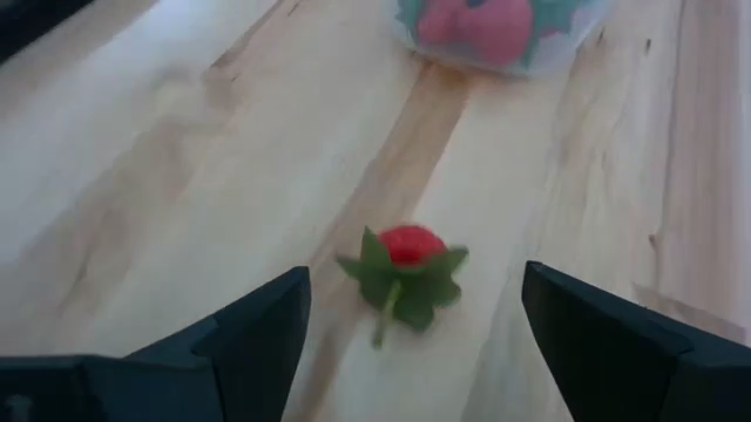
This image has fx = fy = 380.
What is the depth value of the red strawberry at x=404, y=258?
It's 0.126m away.
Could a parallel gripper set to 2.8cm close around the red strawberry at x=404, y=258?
yes
